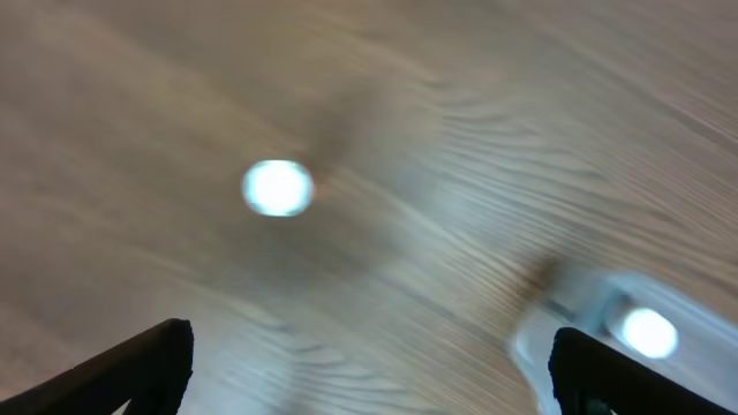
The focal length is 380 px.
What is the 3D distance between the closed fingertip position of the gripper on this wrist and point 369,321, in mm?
288

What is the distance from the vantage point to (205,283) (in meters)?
0.368

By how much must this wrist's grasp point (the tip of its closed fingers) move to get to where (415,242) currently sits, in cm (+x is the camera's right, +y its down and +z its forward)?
(4.4, 0.0, 27.5)

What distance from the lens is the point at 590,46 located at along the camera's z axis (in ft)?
1.195

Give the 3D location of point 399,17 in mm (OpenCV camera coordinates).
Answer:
(27, -184, 360)

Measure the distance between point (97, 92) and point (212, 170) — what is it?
0.438ft

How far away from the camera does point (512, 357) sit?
1.236ft

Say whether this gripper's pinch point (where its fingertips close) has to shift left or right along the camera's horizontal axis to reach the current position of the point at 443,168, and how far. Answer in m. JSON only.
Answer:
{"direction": "right", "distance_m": 0.071}

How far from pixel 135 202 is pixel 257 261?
13.2cm

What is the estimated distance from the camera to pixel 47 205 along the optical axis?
36.2 centimetres

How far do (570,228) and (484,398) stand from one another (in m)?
0.192

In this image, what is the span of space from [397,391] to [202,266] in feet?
0.756

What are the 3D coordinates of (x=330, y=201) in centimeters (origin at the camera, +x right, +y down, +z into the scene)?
(-4.0, -0.7, 36.6)

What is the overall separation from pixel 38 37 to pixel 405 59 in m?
0.352

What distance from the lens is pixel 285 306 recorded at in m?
0.370

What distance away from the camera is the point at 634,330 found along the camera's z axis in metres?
0.258

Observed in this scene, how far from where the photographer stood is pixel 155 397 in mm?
82

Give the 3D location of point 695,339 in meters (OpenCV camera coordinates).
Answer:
(0.332, 0.134, 0.379)

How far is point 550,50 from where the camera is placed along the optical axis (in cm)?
36.4

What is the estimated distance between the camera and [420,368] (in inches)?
14.78

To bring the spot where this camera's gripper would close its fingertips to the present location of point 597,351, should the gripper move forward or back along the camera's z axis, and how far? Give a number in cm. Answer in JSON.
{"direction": "back", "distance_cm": 1.7}

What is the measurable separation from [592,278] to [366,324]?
232 mm
